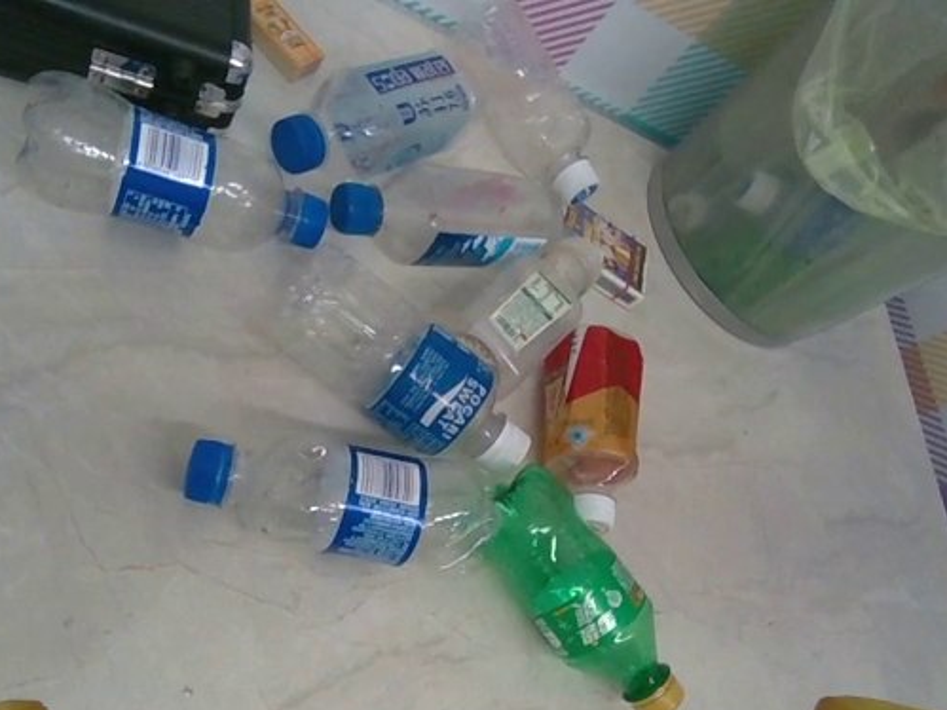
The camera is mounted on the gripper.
Prompt: Once the picture is given a quarter turn to the right, is the white cap at pixel (575, 185) positioned higher or lower than the blue-capped bottle at pixel (103, 156)?
Response: lower

Prompt: Turning the picture a quarter turn clockwise, is the blue-capped bottle at pixel (103, 156) then above or below the green bottle at pixel (575, 589)?
Response: above

